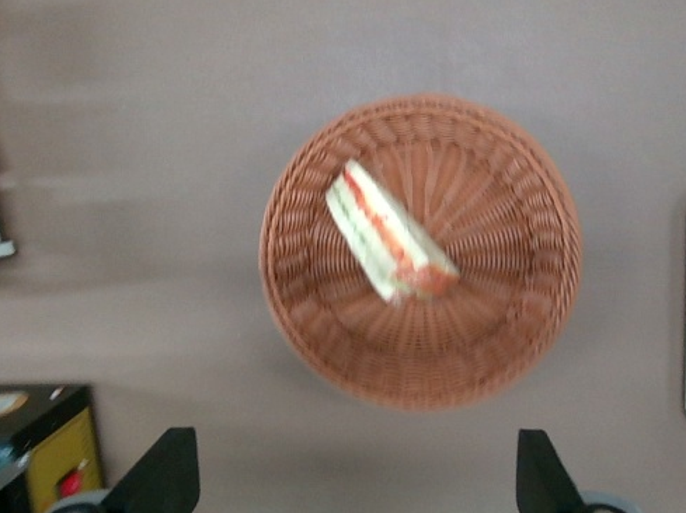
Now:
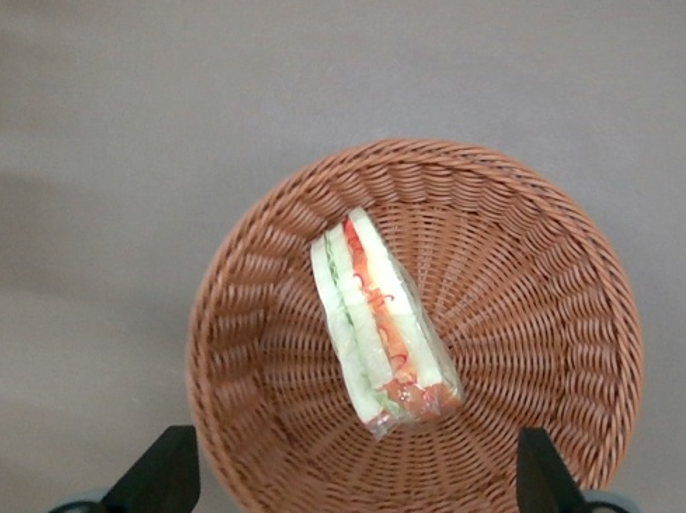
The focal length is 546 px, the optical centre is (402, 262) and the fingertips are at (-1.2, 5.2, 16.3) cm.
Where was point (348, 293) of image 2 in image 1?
[358, 222]
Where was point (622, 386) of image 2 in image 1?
[565, 236]
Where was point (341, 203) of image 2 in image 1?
[337, 160]
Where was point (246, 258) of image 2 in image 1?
[284, 216]
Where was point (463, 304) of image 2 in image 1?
[443, 208]
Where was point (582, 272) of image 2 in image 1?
[520, 163]
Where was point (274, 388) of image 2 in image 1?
[329, 301]
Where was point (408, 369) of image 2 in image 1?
[405, 260]
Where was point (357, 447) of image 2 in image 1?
[397, 326]
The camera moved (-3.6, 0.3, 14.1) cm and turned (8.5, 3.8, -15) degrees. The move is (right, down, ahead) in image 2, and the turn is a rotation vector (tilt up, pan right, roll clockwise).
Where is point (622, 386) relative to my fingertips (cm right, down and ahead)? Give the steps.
Same point in image 1: (565, 236)
Lens distortion: small
Corrected for the turn = (565, 236) rotated by (-8.5, -3.8, 15) degrees = (519, 354)
Shift in x = 519 - 622 = -103 px
Pixels from centre = 519 - 402 = 117 px
Depth = (focal length * move right - pixels from centre * move ahead) / shift = (546 * (-3.6) - 117 * 14.1) / (-103) = (-1965.6 - 1649.7) / (-103) = -3615.3 / (-103) = 35.1 cm
Right of the camera = (x - centre x) * depth / focal length = (622 - 402) * 35.1 / 546 = 14.1 cm
Down from the camera = (y - centre y) * depth / focal length = (386 - 262) * 35.1 / 546 = 8.0 cm
Offset = (right, down, depth) - fingertips = (14.1, 8.0, 35.1) - (-1.2, 5.2, 16.3) = (15.3, 2.8, 18.8) cm
Between the fingers? no
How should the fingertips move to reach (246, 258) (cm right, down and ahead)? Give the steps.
Same point in image 1: (284, 216)
Lens distortion: small
Corrected for the turn = (284, 216) rotated by (-8.5, -3.8, 15) degrees = (252, 262)
Shift in x = 252 - 246 = 6 px, too small to triangulate
Estimated depth: about 35.3 cm
Right of the camera = (x - centre x) * depth / focal length = (246 - 402) * 35.3 / 546 = -10.1 cm
Down from the camera = (y - centre y) * depth / focal length = (258 - 262) * 35.3 / 546 = -0.3 cm
Offset = (right, down, depth) - fingertips = (-10.1, -0.3, 35.3) - (-1.2, 5.2, 16.3) = (-8.9, -5.5, 19.0) cm
Between the fingers? no
